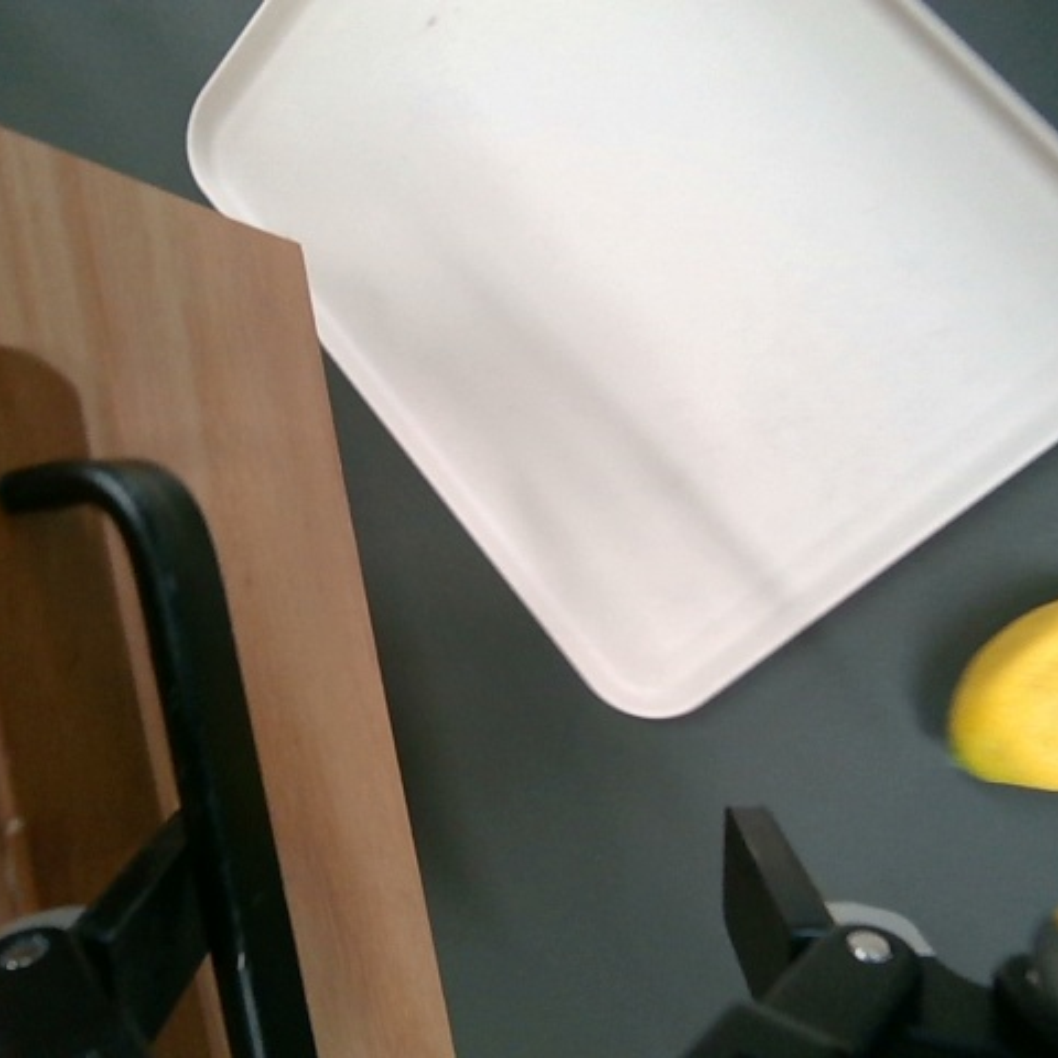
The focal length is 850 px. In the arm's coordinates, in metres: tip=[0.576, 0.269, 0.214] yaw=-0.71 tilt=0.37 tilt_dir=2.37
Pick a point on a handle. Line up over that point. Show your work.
Handle: pixel (192, 728)
Spot straight below the gripper: (695, 595)
Error right in the image ≈ -0.020 m
Error up in the image ≈ 0.030 m, after correcting for the viewing angle (in raw pixels, the point is below the landing spot)
Image right, in the arm's axes = (cos(yaw), sin(yaw)) = (cos(-0.71), sin(-0.71)) = (0.758, -0.652)
Image up, in the arm's axes = (-sin(yaw), cos(yaw)) = (0.652, 0.758)
Move = error right * image right + error up * image up = -0.020 * (0.758, -0.652) + 0.030 * (0.652, 0.758) = (0.004, 0.036) m
Target = tip + move = (0.576, 0.269) + (0.004, 0.036) = (0.580, 0.305) m
Distance to move = sqrt(0.004^2 + 0.036^2) = 0.036 m
Lined up before the move (within 0.02 m)? 0.036 >= 0.02, so no
